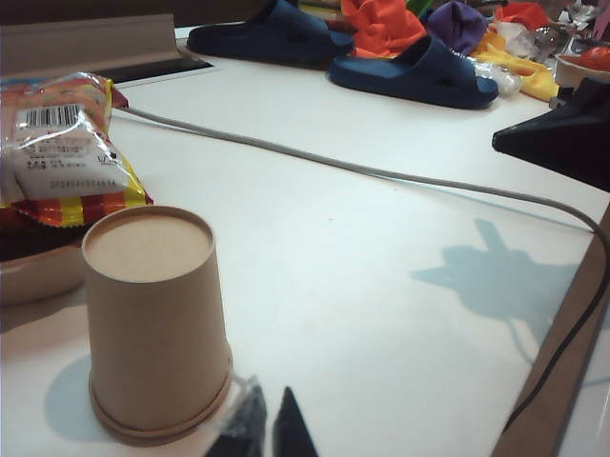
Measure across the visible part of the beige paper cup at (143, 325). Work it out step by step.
True size: about 5.9 cm
Edges: (90, 328), (223, 321)
Size in the image = sqrt((223 - 90)^2 + (328 - 321)^2) = 133 px
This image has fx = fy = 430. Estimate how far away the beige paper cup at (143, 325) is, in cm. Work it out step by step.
Depth = focal length * true size / size in the image = 430 * 5.9 / 133 = 19.1 cm
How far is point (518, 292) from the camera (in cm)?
34.3
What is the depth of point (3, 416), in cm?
21.4
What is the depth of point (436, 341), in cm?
29.2
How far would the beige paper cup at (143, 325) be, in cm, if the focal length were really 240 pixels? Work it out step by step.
Depth = focal length * true size / size in the image = 240 * 5.9 / 133 = 10.6 cm
